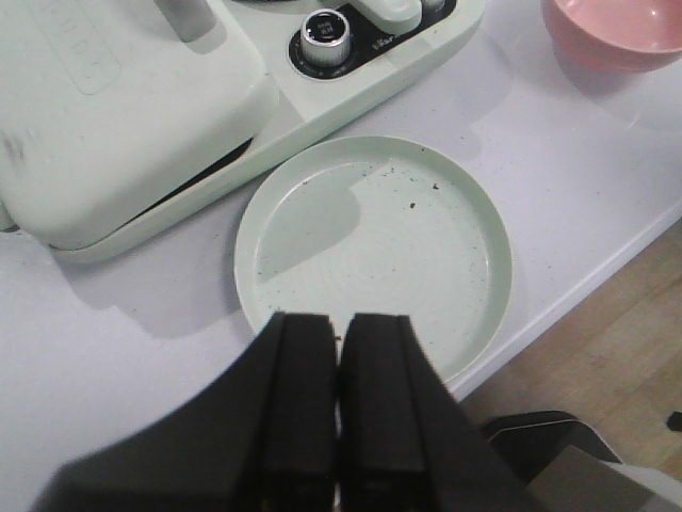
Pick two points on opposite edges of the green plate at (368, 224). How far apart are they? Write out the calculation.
True size ~ 18.4 cm
Opposite edges: (244, 213), (510, 282)
Apparent size = sqrt((510 - 244)**2 + (282 - 213)**2) = 275 px
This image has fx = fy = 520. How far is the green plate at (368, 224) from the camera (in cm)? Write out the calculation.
Depth = focal length * true size / apparent size = 520 * 18.4 / 275 = 34.8 cm
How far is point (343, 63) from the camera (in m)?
0.355
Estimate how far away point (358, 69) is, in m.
0.356
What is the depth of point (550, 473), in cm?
83.9
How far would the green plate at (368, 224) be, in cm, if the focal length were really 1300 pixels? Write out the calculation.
Depth = focal length * true size / apparent size = 1300 * 18.4 / 275 = 87.0 cm
